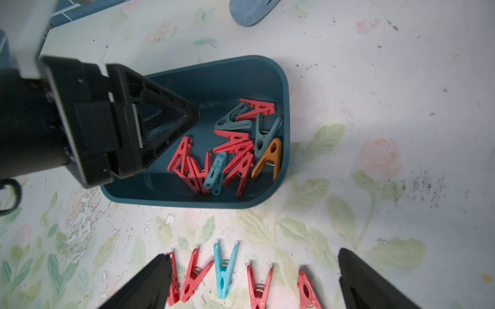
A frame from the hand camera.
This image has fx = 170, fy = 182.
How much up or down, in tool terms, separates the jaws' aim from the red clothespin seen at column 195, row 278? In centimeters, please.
13.5cm down

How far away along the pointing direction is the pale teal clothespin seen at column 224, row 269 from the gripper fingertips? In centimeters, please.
7.2cm

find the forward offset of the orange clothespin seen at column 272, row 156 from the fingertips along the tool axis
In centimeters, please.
13.7cm

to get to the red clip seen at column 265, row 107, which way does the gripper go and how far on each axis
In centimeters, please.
2.1cm to the right, then 4.0cm up, then 18.9cm forward

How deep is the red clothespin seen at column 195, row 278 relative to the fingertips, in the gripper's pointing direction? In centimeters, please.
7.1cm

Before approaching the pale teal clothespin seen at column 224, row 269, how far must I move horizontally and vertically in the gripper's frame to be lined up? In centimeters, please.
3.2cm to the left, then 11.9cm down

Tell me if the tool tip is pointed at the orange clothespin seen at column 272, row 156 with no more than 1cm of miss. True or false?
false

